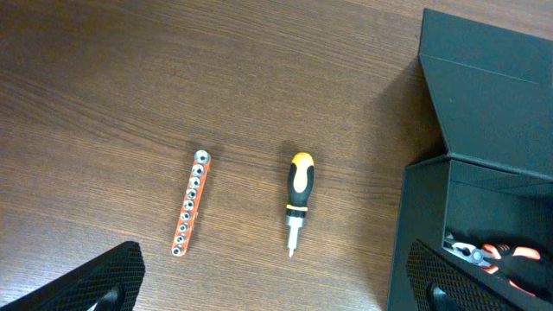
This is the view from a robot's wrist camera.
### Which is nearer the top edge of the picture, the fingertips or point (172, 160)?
Point (172, 160).

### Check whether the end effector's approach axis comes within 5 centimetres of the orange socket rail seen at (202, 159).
No.

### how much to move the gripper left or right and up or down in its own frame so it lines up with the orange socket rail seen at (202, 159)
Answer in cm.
8.6 left / 7.4 down

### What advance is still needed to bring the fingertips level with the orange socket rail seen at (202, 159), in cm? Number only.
21.9

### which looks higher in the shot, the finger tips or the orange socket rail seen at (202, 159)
The orange socket rail seen at (202, 159).

